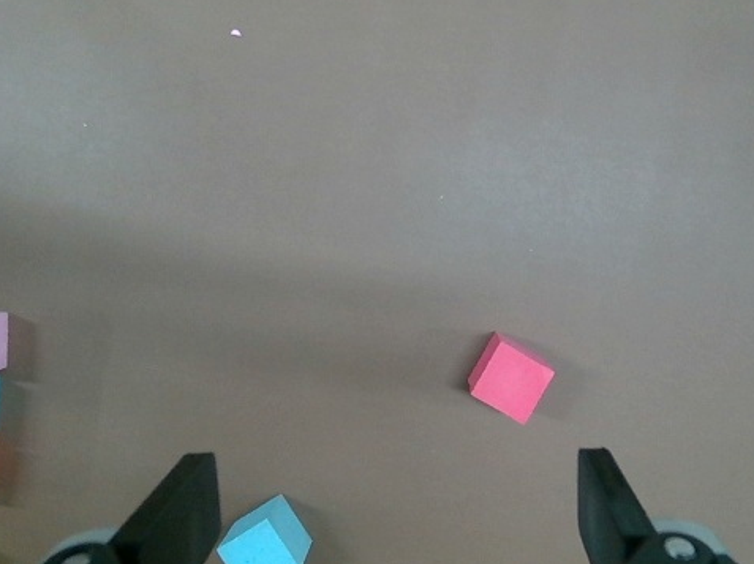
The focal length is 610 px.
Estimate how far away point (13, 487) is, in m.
0.648
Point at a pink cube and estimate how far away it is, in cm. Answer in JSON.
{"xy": [511, 378], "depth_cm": 57.7}
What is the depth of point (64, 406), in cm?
64.5
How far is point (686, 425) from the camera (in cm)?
63.5
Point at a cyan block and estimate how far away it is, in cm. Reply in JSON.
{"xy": [266, 547], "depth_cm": 58.2}
